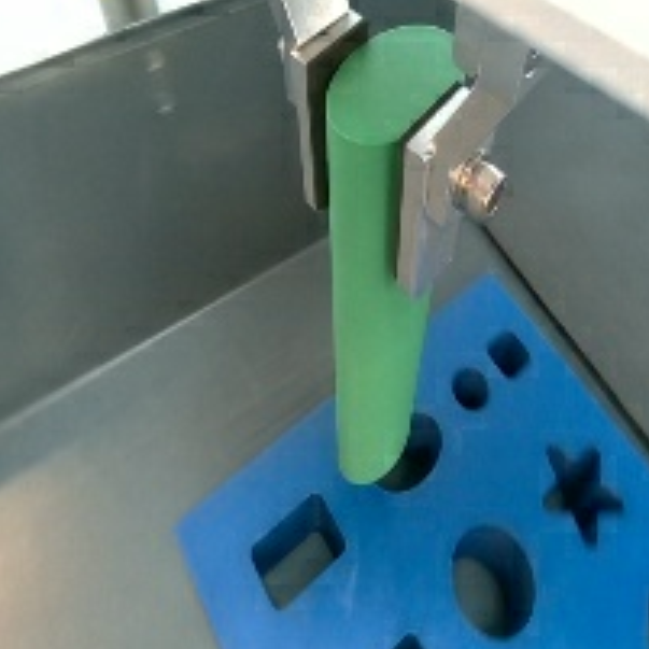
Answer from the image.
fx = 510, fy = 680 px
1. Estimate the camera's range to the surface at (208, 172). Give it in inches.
13.4 in.
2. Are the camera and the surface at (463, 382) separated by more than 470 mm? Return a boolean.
False
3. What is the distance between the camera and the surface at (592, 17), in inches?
2.6 in.
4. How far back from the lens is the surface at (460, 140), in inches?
4.1 in.
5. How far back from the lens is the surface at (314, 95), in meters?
0.128 m.
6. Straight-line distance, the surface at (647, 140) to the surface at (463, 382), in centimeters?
18.5 cm.
